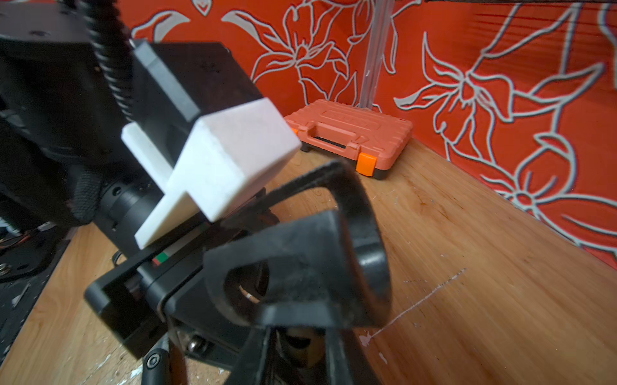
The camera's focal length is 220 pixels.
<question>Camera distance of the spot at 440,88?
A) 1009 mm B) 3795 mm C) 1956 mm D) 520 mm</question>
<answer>D) 520 mm</answer>
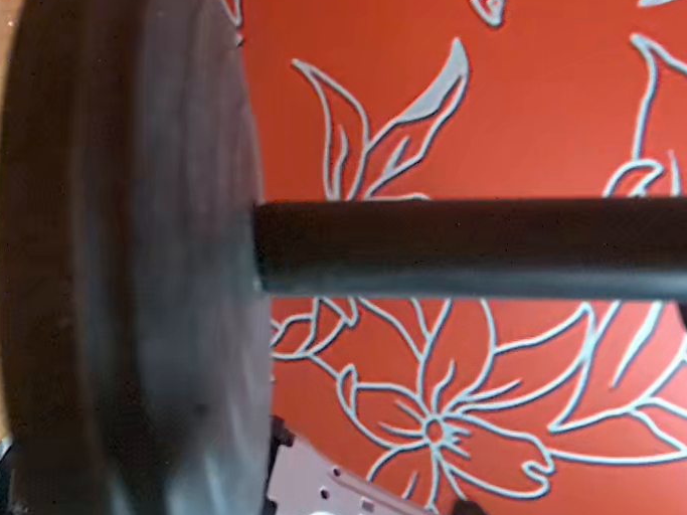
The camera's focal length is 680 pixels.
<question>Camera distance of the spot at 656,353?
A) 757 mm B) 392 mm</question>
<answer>A) 757 mm</answer>
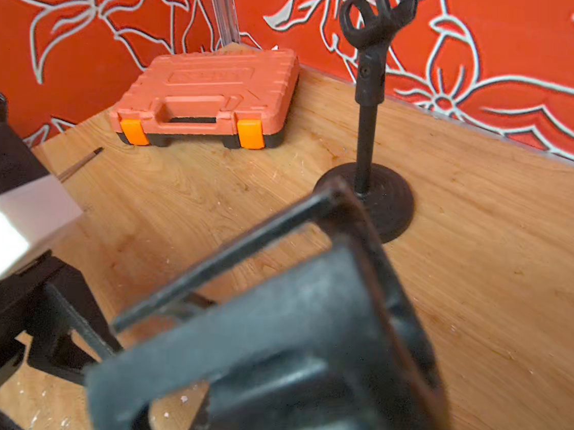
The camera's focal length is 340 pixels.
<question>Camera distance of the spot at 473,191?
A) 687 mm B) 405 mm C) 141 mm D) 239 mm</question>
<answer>B) 405 mm</answer>
